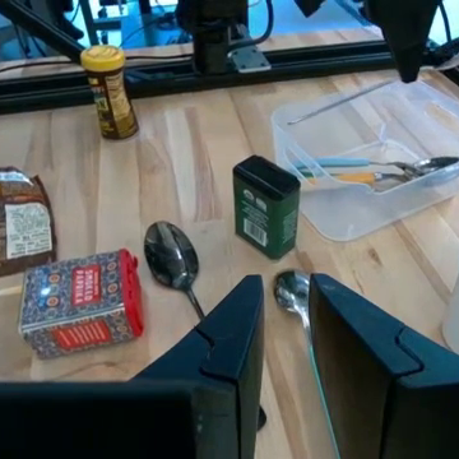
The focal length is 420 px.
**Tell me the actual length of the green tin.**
88 mm

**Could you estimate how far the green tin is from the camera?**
346 mm

